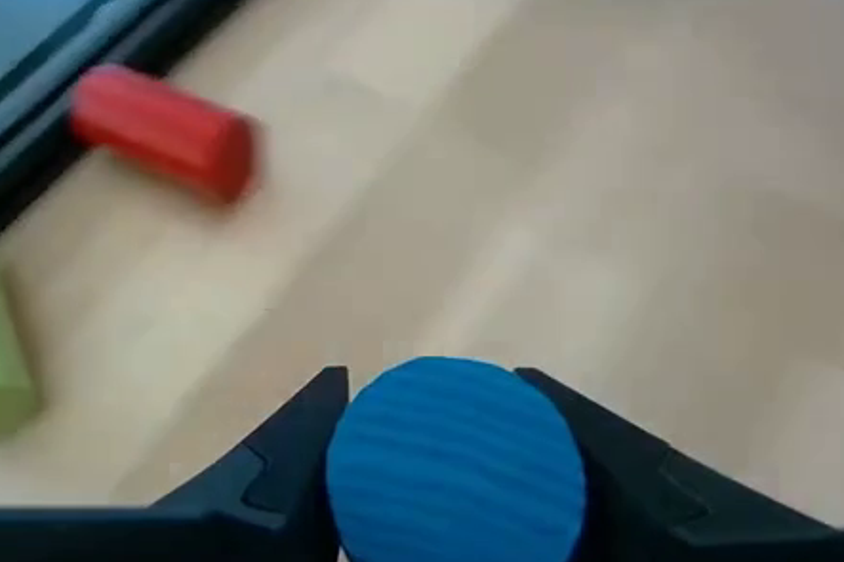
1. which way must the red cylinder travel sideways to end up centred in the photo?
Right
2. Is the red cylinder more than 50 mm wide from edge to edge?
No
